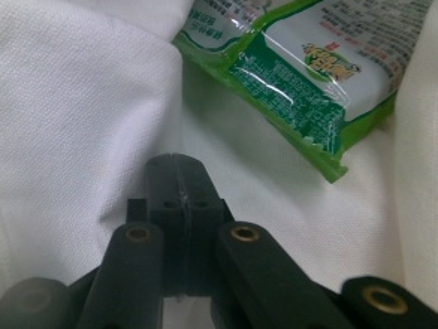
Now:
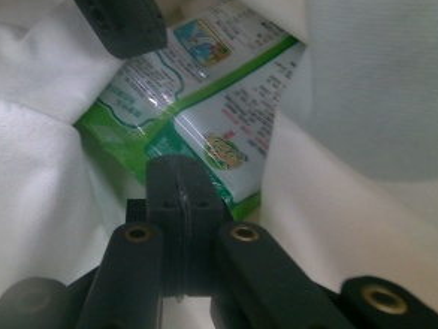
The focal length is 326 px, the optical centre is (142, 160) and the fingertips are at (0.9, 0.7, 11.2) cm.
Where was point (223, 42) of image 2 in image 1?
out of view
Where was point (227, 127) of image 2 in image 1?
[329, 39]
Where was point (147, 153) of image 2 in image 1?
[233, 75]
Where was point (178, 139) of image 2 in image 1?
[271, 55]
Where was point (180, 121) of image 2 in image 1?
[269, 36]
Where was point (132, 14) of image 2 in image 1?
out of view
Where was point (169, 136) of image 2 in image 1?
[259, 53]
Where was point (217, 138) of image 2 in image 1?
[319, 49]
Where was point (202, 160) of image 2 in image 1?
[302, 75]
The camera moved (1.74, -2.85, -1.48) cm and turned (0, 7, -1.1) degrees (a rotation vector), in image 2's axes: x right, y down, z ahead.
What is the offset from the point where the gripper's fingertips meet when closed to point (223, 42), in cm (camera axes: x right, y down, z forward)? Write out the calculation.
Match in image 1: out of view, so can't triangulate
Estimated depth ≈ 16.5 cm
Right of the camera = (x − centre x) × depth / focal length = (223 − 142) × 16.5 / 326 = 4.1 cm
Down from the camera = (y − centre y) × depth / focal length = (42 − 160) × 16.5 / 326 = -6.0 cm
Offset = (right, down, depth) − fingertips = (4.1, -6.0, 16.5) − (0.9, 0.7, 11.2) = (3.2, -6.7, 5.3) cm
Between the fingers? no
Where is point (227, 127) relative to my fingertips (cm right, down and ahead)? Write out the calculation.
Match in image 1: (329, 39)
Lens distortion: small
Without the rotation = (329, 39) rotated by (0, -7, 1.1) degrees = (281, 49)
Shift in y = 49 − 127 = -78 px
Pixels from centre = 49 − 160 = -111 px
Depth = (focal length × move down − pixels from centre × move ahead) / shift = (326 × (-2.85) − (-111) × (-1.48)) / (-78) = (-929.1 − 164.28) / (-78) = -1093.38 / (-78) = 14.0 cm
Right of the camera = (x − centre x) × depth / focal length = (227 − 142) × 14.0 / 326 = 3.7 cm
Down from the camera = (y − centre y) × depth / focal length = (127 − 160) × 14.0 / 326 = -1.4 cm
Offset = (right, down, depth) − fingertips = (3.7, -1.4, 14.0) − (0.9, 0.7, 11.2) = (2.8, -2.1, 2.8) cm
Between the fingers? no
